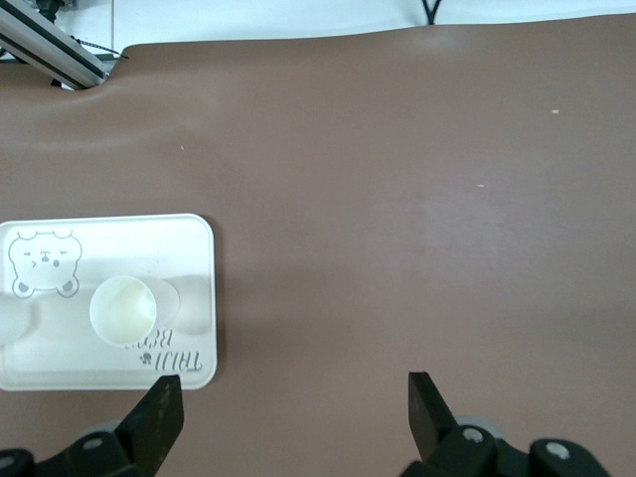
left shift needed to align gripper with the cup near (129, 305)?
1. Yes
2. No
1
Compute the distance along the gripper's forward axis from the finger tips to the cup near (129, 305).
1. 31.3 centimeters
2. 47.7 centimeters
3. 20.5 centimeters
1
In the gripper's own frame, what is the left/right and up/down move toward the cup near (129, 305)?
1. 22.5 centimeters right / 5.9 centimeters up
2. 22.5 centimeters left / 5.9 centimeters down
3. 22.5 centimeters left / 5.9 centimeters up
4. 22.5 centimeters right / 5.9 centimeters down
2
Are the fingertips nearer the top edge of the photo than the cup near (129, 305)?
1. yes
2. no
2
